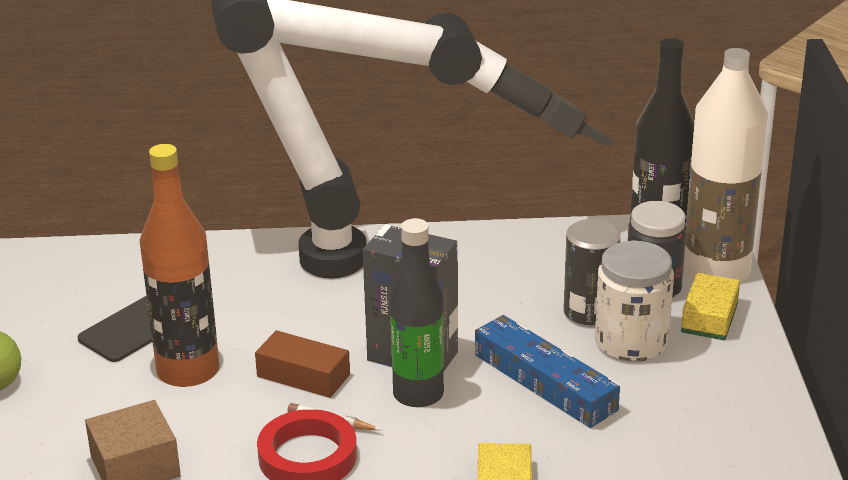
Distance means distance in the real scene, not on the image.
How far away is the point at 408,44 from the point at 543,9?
2289mm

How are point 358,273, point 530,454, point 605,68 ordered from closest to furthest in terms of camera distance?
point 530,454
point 358,273
point 605,68

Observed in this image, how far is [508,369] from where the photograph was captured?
196.2 centimetres

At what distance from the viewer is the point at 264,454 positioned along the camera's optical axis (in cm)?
181.8

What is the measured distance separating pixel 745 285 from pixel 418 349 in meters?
0.491

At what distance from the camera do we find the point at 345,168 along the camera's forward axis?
7.011 feet

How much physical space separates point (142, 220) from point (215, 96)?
1.845 ft

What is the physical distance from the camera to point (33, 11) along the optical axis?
434.6 centimetres

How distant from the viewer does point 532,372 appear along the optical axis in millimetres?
1928

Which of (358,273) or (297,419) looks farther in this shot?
(358,273)

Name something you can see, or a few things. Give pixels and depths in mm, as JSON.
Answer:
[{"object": "sponge", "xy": [710, 306], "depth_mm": 2021}, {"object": "bottle", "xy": [664, 136], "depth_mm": 2068}]

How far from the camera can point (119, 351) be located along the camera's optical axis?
6.594ft

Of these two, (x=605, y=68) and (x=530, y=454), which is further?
(x=605, y=68)

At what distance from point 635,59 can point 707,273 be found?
6.581 feet

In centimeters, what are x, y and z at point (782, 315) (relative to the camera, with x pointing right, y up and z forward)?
(50.9, -10.7, 234.2)

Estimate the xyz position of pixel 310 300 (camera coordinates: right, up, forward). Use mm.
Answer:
(-145, -77, 2110)

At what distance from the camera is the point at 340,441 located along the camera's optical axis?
6.070 feet

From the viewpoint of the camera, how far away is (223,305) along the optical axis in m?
2.104
